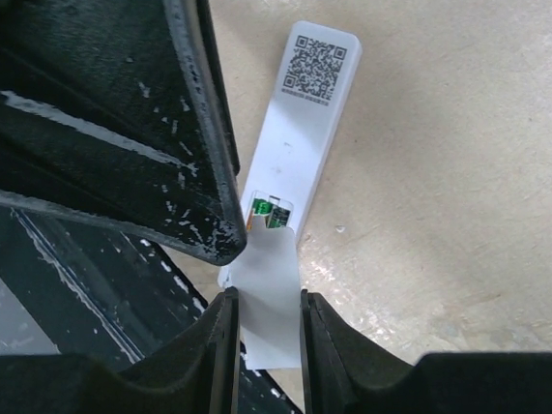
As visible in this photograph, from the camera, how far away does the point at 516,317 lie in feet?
0.724

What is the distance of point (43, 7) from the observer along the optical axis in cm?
7.7

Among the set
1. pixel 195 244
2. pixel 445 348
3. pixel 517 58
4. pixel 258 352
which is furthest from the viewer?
pixel 445 348

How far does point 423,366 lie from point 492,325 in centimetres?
22.0

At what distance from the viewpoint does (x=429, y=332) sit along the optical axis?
23.4cm

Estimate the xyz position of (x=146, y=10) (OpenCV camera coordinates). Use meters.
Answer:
(-0.024, -0.037, 0.079)

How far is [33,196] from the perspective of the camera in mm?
92

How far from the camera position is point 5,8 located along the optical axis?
76 mm

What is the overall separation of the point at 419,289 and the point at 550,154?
95 millimetres

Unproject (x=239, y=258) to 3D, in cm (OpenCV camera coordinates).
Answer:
(-1.3, 1.8, 14.4)

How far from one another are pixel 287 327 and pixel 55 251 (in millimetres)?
206

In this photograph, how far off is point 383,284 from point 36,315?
0.241m

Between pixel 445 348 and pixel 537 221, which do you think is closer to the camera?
pixel 537 221

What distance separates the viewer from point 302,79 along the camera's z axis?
0.686 ft

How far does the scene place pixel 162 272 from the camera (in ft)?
0.885

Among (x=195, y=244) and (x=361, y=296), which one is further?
(x=361, y=296)

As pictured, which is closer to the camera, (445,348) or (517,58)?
(517,58)

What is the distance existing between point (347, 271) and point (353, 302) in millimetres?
19

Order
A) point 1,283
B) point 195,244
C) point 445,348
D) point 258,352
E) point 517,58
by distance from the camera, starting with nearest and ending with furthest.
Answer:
point 195,244
point 258,352
point 517,58
point 445,348
point 1,283

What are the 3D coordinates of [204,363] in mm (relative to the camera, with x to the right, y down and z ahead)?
(-13, 29, 76)

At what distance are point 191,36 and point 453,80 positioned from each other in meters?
0.171

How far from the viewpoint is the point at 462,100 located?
0.211 m

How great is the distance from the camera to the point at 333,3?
0.220 m
